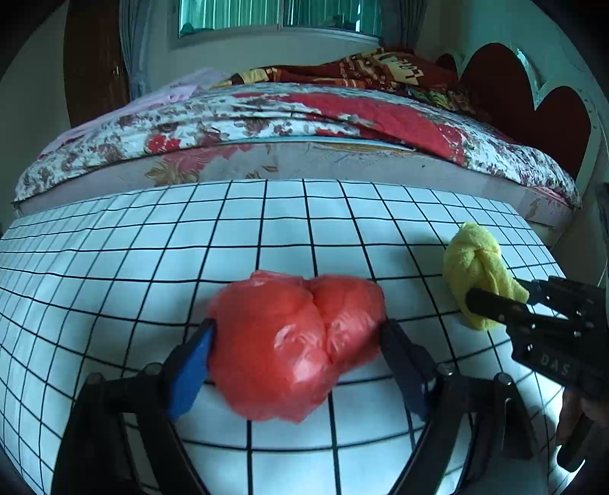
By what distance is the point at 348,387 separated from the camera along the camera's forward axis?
0.384 feet

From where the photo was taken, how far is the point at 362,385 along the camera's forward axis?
11.8cm

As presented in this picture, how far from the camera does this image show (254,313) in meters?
0.09

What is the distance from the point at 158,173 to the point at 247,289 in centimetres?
31.6

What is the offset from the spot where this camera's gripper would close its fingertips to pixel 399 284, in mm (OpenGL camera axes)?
(80, 16, -39)

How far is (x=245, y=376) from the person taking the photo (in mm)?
84

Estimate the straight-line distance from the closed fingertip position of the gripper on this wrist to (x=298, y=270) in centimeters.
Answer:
5.4

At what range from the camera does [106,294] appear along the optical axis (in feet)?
0.49

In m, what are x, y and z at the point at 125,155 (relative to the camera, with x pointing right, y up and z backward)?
(-0.277, 0.168, -0.274)

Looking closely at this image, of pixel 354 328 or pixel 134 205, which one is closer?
pixel 354 328

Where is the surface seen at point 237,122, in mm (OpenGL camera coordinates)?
(-85, 196, -286)

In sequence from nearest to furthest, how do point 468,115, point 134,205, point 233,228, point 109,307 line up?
1. point 109,307
2. point 233,228
3. point 134,205
4. point 468,115

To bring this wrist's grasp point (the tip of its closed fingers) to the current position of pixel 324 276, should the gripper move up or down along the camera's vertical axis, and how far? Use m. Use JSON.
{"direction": "up", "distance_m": 0.026}

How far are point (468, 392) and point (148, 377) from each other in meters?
0.11

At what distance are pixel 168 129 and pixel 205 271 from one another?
261 mm

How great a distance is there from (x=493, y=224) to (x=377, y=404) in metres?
0.29

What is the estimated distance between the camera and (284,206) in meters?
0.24

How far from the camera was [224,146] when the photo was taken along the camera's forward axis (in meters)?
0.29

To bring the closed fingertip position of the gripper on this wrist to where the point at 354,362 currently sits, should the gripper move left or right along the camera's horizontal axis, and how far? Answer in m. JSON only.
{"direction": "right", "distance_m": 0.027}

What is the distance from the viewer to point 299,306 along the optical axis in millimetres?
97

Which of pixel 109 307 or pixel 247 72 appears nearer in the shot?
pixel 109 307

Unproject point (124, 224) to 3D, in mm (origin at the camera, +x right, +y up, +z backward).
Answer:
(-200, 41, -214)

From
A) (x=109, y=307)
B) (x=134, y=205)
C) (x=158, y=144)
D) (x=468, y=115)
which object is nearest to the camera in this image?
(x=109, y=307)

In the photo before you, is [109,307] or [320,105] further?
[320,105]

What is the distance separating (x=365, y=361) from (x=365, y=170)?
0.29m

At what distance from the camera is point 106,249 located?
186 millimetres

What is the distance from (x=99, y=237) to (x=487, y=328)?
15.47 inches
